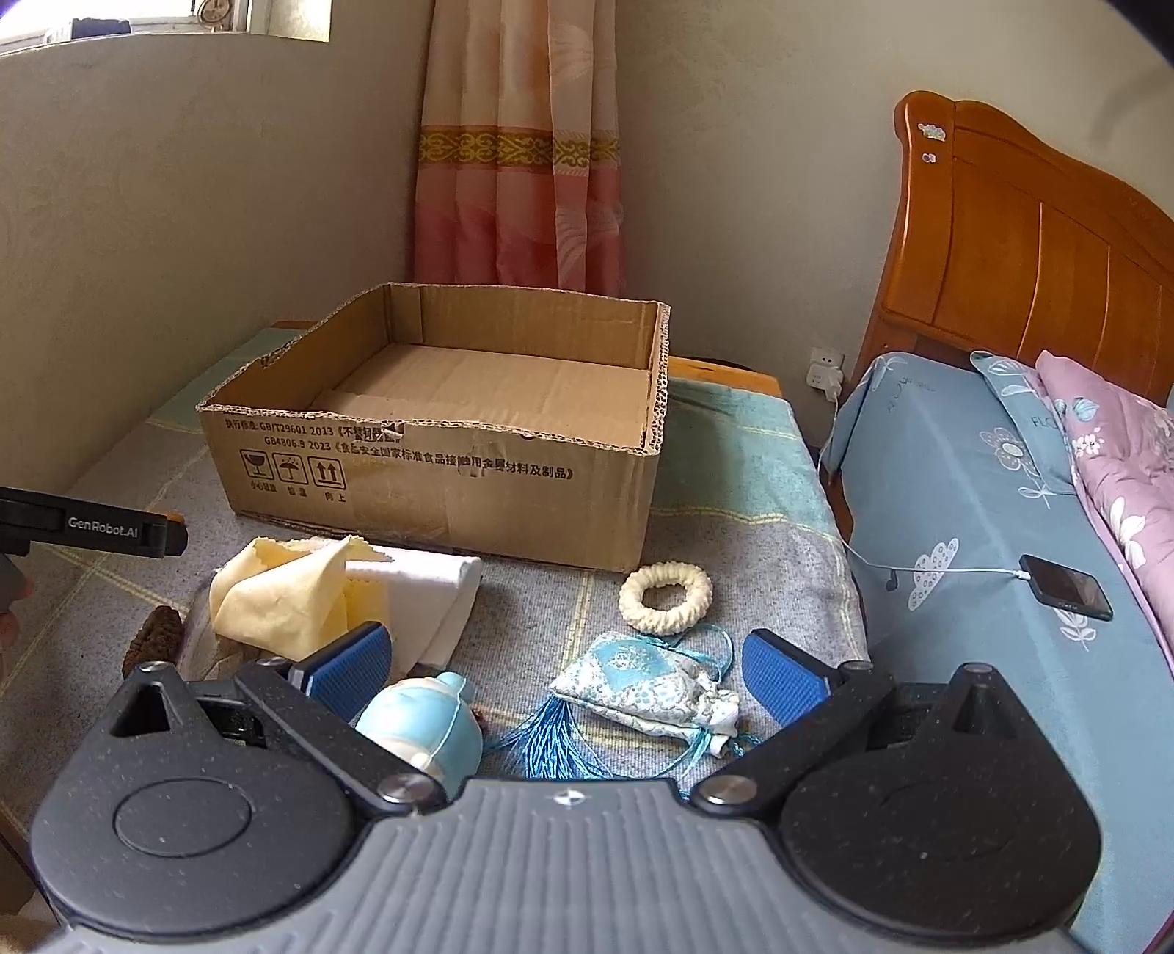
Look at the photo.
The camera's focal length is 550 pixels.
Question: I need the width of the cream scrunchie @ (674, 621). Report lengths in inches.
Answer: Just about 1.8 inches.

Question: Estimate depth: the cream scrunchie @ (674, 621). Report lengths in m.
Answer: Approximately 0.249 meters.

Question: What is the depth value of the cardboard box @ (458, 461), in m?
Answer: About 0.246 meters.

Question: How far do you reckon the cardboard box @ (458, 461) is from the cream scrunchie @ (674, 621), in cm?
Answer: My estimate is 12.4 centimeters.

